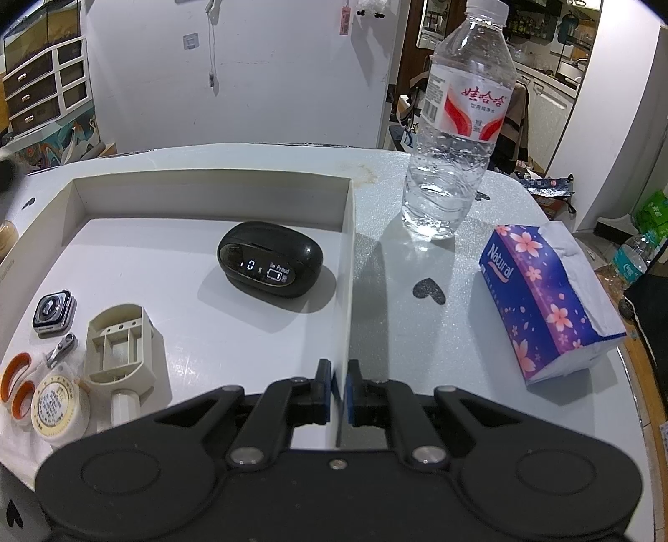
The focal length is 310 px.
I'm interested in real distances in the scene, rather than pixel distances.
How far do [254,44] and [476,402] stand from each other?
1043 millimetres

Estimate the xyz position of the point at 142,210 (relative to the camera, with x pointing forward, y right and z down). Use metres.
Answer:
(0.257, -0.198, -0.078)

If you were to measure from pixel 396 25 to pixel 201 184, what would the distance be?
2.823 ft

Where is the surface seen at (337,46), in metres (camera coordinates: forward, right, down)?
(0.723, -0.011, -0.731)

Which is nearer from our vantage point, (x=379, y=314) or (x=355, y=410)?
(x=355, y=410)

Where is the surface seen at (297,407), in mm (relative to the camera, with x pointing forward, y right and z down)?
(84, -12, 34)

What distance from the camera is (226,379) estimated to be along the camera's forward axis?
17.1 cm

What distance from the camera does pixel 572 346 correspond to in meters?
0.148

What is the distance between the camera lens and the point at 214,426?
0.211 feet

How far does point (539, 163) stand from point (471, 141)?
5.676 feet

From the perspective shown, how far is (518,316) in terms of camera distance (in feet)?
0.625

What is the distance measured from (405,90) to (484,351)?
1080mm

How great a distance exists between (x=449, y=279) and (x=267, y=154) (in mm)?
263

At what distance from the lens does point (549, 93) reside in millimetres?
1194

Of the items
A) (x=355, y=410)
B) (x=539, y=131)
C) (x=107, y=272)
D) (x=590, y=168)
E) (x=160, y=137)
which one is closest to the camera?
(x=355, y=410)

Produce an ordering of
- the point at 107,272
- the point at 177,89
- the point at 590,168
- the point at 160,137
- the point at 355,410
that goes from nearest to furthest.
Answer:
the point at 355,410 → the point at 107,272 → the point at 177,89 → the point at 160,137 → the point at 590,168

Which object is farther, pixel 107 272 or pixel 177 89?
pixel 177 89

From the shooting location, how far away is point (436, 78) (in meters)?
0.181

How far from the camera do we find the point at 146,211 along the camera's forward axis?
25.8 centimetres

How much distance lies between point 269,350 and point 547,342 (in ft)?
0.572

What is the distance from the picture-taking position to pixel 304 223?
0.869ft

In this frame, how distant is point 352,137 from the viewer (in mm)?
976

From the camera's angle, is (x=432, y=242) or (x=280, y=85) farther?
(x=280, y=85)
